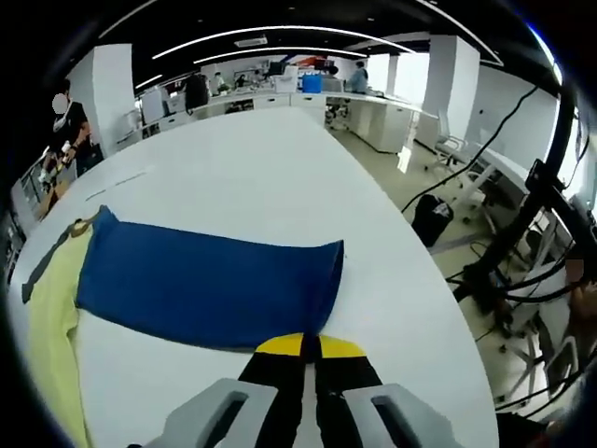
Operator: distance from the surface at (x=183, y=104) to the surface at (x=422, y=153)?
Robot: Straight line: 3.51 m.
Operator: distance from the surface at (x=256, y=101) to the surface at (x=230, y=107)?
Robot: Straight line: 2.72 m.
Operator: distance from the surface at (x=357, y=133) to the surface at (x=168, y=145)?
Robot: Straight line: 2.93 m.
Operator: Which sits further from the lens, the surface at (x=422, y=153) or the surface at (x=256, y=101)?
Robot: That's the surface at (x=422, y=153).
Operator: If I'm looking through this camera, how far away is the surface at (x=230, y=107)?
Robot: The camera is 3.50 m from the surface at (x=230, y=107).
